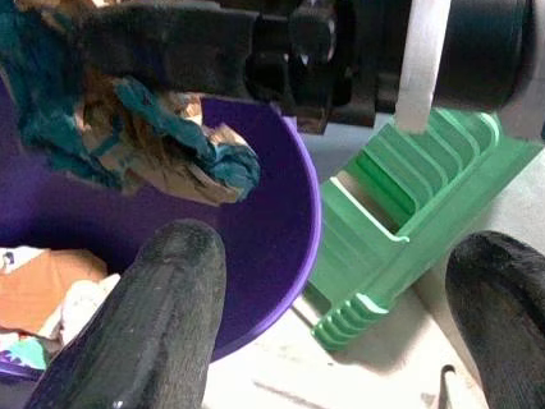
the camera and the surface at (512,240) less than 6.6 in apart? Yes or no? Yes
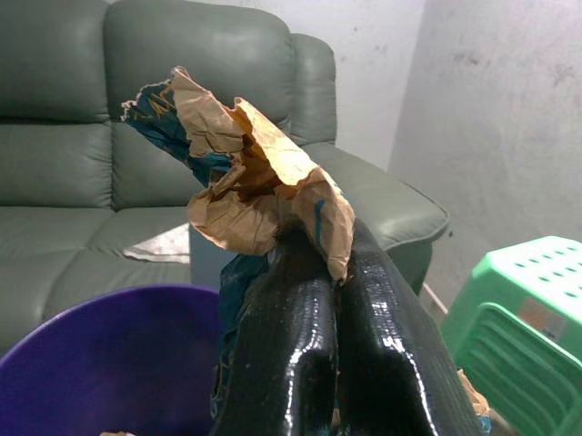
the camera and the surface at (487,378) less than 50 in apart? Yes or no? Yes
